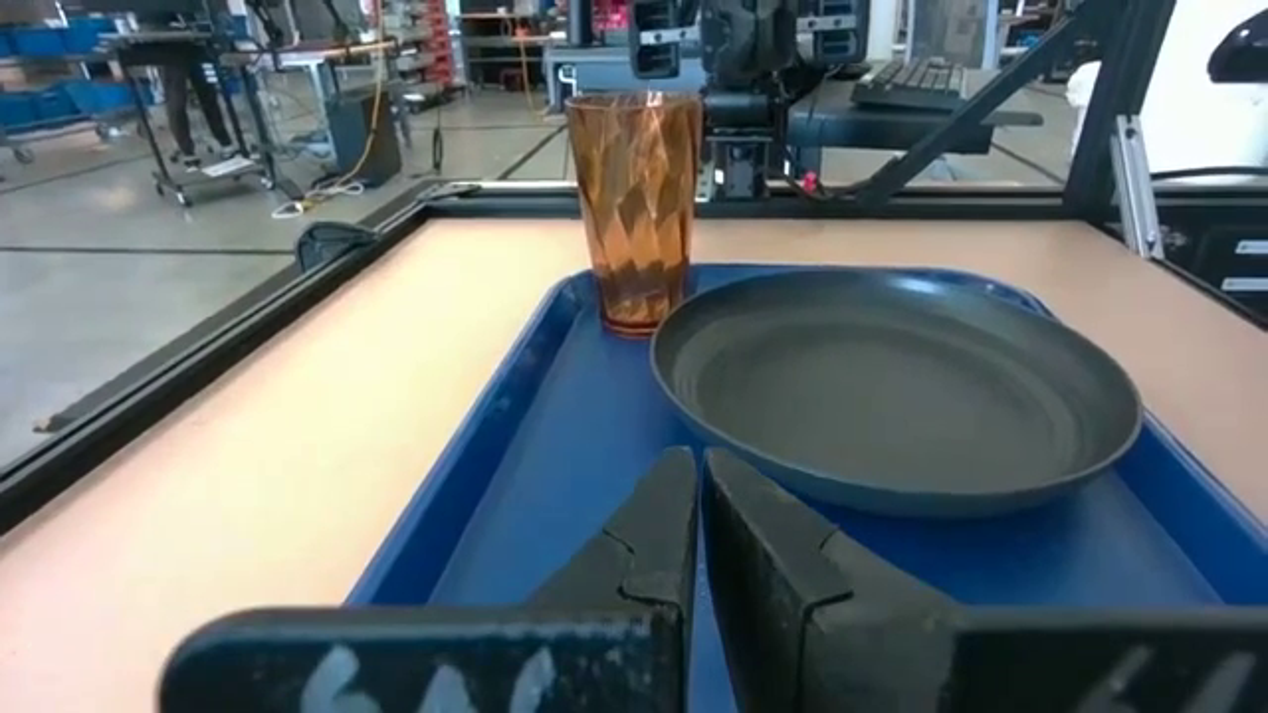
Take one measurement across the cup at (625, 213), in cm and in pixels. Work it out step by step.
Real span: about 7.4 cm
Opposite edges: (583, 213), (692, 213)
Span in the image = 692 - 583 = 109 px
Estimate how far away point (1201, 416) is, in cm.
36.9
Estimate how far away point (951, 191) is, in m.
0.729
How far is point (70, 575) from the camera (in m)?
0.290
